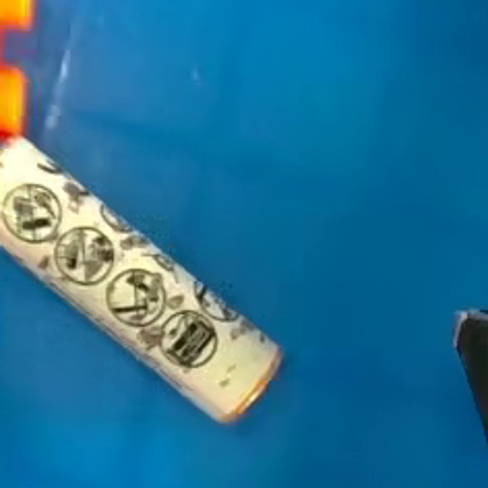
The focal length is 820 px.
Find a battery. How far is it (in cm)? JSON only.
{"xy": [19, 199], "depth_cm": 11.1}
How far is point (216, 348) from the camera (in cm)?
11.4
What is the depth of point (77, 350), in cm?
12.1
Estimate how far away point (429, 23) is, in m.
0.127
